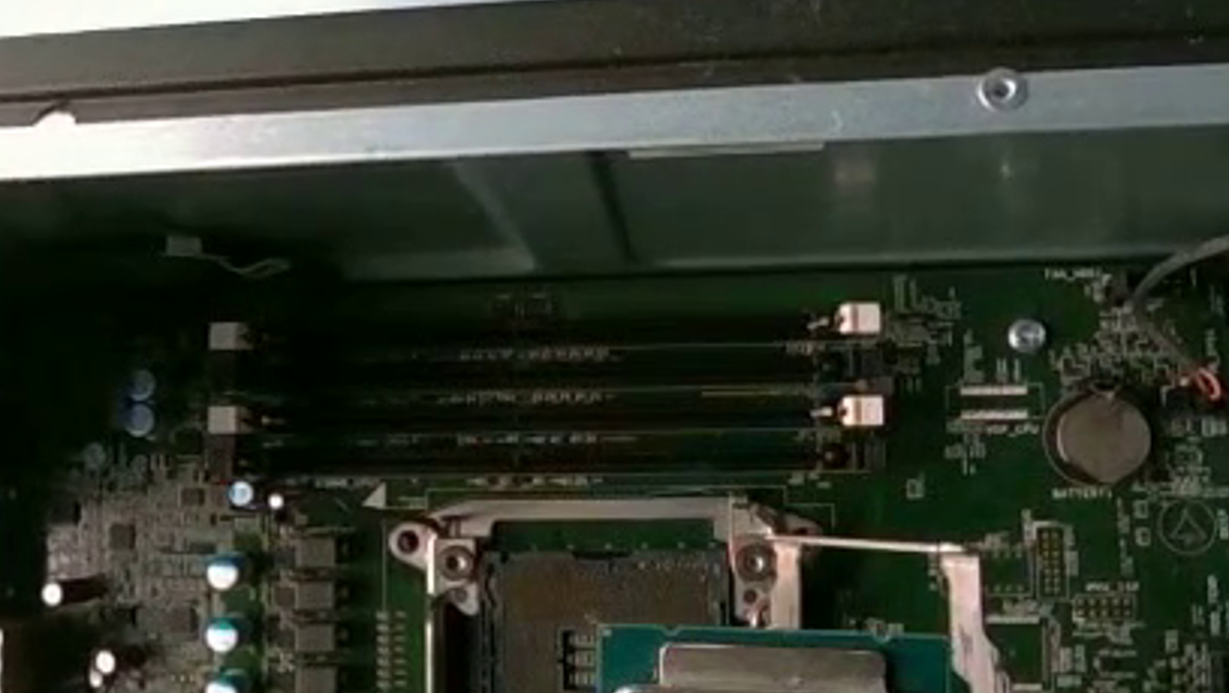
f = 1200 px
(1) coin battery visible? Return a boolean.
Solution: True
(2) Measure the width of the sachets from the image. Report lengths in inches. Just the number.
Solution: Not in this picture
